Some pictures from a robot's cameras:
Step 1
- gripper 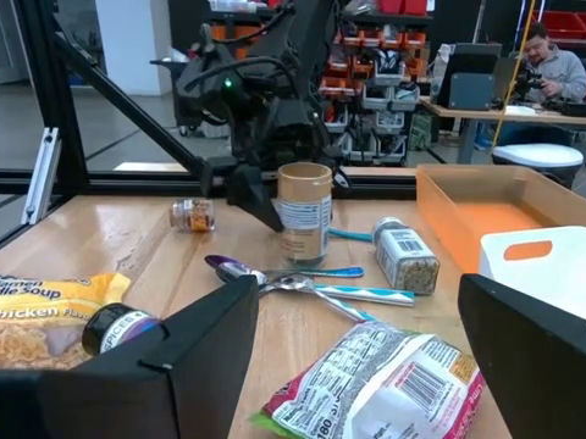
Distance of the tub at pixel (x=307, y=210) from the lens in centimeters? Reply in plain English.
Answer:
41 cm or so.
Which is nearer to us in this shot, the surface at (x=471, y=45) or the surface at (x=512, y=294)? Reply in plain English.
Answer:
Pretty sure it's the surface at (x=512, y=294).
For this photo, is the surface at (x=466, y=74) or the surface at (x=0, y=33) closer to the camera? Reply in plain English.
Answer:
The surface at (x=466, y=74) is closest.
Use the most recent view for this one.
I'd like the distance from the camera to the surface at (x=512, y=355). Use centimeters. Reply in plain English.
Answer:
That's 8 cm.
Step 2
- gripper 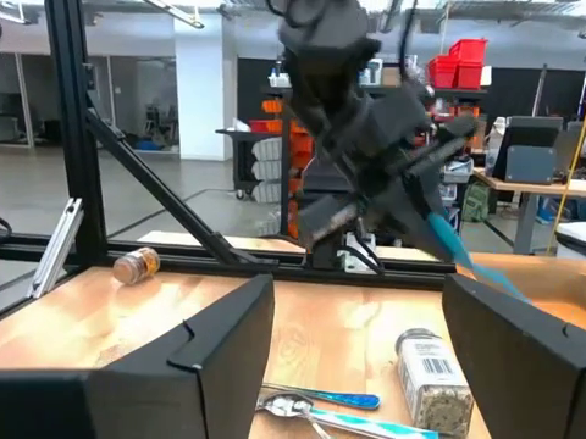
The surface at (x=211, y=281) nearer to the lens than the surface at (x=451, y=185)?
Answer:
yes
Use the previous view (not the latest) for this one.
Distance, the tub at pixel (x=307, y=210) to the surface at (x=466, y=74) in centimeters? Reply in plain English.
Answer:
Looks like 195 cm.
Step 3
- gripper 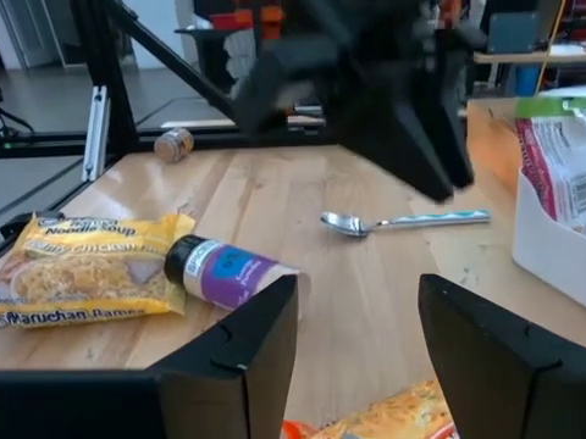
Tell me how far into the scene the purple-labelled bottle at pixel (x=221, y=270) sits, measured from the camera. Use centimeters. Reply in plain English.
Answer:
Estimated at 28 cm.
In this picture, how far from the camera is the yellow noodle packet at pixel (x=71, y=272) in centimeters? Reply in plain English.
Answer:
Around 30 cm.
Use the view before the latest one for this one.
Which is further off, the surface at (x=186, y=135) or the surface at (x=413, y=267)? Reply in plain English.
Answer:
The farther one is the surface at (x=186, y=135).
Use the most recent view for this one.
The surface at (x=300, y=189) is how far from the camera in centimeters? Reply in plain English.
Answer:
Depth: 50 cm.
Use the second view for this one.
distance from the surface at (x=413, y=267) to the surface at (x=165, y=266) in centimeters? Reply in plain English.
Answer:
Roughly 38 cm in a straight line.
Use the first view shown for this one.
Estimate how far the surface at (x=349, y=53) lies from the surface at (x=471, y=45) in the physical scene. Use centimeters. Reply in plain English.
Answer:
Somewhere around 62 cm.
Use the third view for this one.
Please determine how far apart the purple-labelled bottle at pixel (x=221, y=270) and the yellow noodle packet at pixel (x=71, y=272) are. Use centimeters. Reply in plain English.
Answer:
It comes to 11 cm.
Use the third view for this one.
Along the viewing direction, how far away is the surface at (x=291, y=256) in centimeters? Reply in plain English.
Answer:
37 cm.
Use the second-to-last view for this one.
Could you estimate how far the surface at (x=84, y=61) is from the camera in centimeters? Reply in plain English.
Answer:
About 56 cm from the camera.
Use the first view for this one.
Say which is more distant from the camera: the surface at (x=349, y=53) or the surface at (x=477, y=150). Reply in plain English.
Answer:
The surface at (x=477, y=150) is the farther one.
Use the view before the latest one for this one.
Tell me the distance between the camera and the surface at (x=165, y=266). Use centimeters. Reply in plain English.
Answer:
About 61 cm from the camera.
